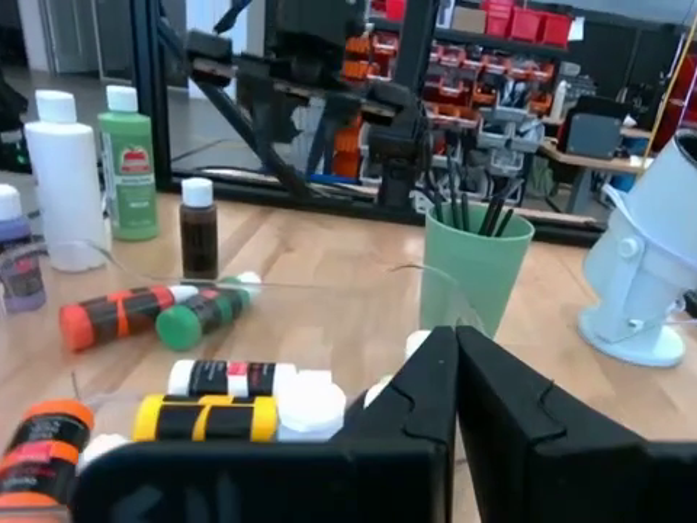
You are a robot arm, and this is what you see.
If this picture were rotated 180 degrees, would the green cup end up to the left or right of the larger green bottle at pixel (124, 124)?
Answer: Left.
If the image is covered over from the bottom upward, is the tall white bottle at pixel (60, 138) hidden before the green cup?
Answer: No.
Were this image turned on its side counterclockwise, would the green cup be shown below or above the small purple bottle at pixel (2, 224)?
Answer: Above.
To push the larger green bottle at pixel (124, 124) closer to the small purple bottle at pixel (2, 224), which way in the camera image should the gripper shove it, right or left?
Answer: Left.
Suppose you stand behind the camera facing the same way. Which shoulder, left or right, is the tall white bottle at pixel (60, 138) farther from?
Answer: Right.
